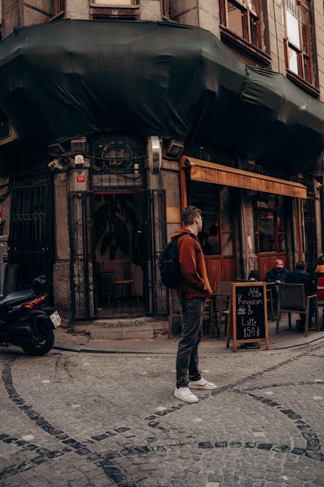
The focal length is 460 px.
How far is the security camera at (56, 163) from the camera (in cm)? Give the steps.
Edges: (48, 166), (63, 166)
Real span ≈ 30.2 cm
Apparent span = 63 − 48 = 15 px
Depth = focal length × real span ÷ apparent span = 460 × 30.2 ÷ 15 = 926.1 cm
